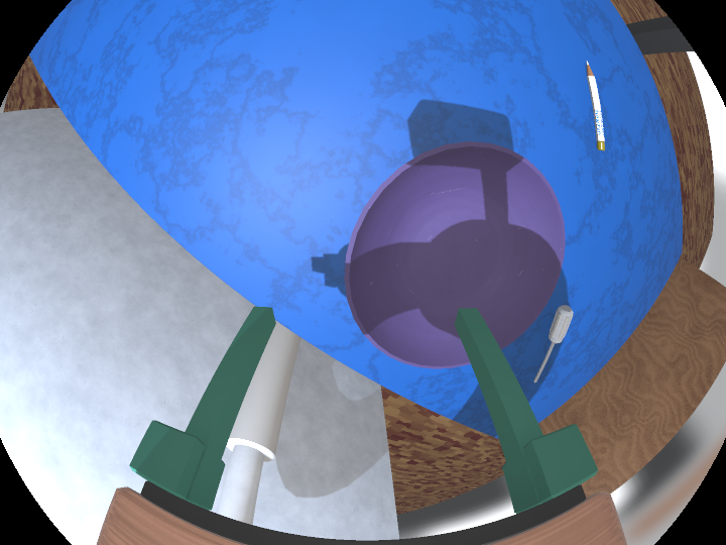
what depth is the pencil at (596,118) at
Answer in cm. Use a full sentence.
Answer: The pencil at (596,118) sits 13.5 centimetres from the camera.
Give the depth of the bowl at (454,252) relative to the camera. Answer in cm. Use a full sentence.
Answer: The bowl at (454,252) sits 19.3 centimetres from the camera.
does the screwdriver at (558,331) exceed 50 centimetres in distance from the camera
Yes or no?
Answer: no
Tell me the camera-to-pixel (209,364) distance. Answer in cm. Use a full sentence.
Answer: Along the camera's viewing axis, pixel (209,364) is 45.8 centimetres out.
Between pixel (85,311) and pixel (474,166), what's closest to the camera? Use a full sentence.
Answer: Of pixel (85,311) and pixel (474,166), the shallower in depth is pixel (474,166).
